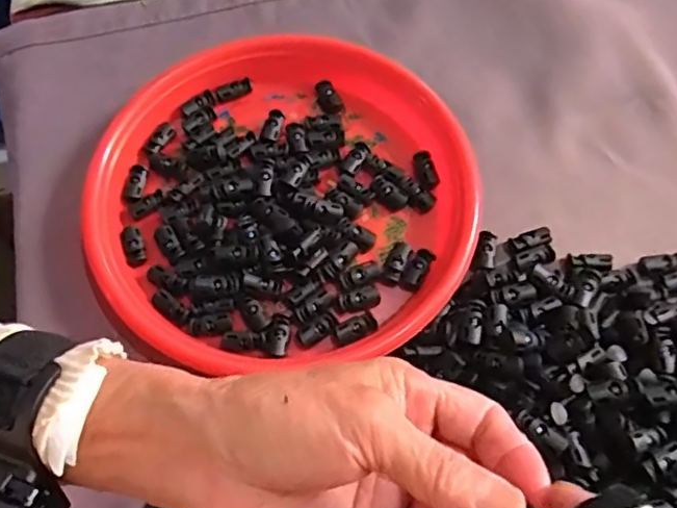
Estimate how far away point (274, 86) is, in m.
0.392
